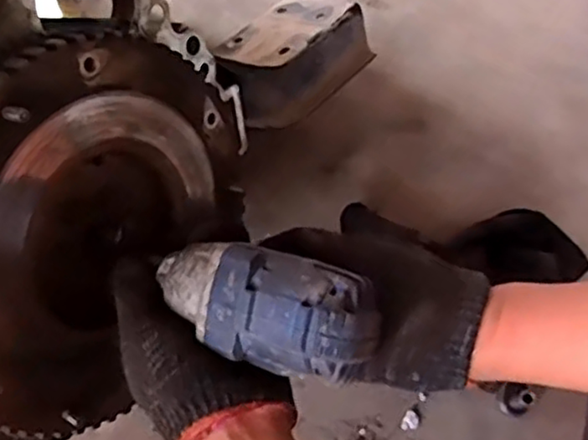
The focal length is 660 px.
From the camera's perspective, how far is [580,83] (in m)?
0.937

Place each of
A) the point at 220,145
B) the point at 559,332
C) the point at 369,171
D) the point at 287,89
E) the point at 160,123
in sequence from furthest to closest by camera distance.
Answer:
the point at 369,171
the point at 287,89
the point at 220,145
the point at 160,123
the point at 559,332

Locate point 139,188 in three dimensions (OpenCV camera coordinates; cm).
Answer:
(-10.3, -2.1, 42.9)

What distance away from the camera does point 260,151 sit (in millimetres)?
819

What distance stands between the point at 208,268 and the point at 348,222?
410mm

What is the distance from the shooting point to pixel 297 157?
0.831 m

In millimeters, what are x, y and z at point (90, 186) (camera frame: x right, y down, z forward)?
(-127, -21, 400)

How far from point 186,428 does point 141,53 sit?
21.8 cm

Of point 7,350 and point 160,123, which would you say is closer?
point 7,350

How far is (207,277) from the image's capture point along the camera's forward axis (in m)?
0.366

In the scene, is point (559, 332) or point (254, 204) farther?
point (254, 204)

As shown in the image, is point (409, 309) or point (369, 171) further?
point (369, 171)

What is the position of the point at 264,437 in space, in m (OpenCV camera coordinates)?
(-0.017, 0.112, 0.349)

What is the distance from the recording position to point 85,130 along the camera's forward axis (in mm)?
380

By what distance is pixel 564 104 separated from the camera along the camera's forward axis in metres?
0.923

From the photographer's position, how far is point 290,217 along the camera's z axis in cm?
80.3

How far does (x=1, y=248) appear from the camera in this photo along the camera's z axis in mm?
349

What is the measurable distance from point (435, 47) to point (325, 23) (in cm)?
22.9

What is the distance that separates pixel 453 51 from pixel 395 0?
0.120 meters

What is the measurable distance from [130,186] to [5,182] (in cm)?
9.2

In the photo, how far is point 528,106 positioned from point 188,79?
618 mm

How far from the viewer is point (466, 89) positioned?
3.001ft

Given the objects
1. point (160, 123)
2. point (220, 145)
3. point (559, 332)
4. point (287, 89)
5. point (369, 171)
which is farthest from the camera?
point (369, 171)
